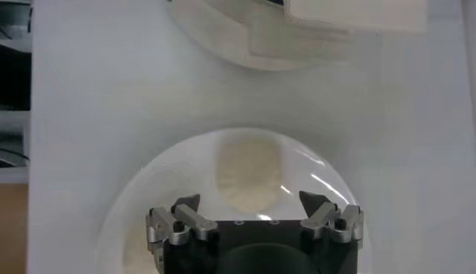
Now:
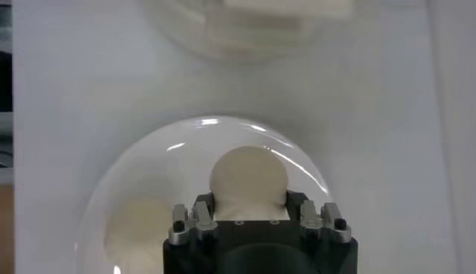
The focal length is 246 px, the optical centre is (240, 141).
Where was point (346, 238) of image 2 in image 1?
on the gripper
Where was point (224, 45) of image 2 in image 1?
[251, 53]
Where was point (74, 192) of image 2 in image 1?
[90, 202]
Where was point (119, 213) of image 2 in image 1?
[138, 226]
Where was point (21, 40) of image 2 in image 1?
[42, 40]
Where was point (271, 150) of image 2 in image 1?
[297, 164]
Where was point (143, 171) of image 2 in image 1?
[165, 183]
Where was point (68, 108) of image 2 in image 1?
[87, 113]
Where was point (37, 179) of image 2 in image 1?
[52, 187]
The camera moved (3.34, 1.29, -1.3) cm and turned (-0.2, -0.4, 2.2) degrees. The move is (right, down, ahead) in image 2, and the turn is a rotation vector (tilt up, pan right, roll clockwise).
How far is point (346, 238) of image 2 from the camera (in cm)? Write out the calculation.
In image 1: it moves with the camera, so can't triangulate
Depth ≈ 14.5 cm
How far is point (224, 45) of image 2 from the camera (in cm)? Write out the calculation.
In image 1: (251, 53)
Lens distortion: small
Without the rotation = (251, 53) rotated by (0.2, 0.4, -2.2) degrees = (249, 52)
Shift in x = 249 - 224 = 25 px
Pixels from centre = 249 - 240 = 9 px
Depth = (focal length · move right - pixels from centre · move ahead) / shift = (246 · 3.34 - 9 · (-1.3)) / 25 = (821.64 - (-11.7)) / 25 = 833.34 / 25 = 33.3 cm
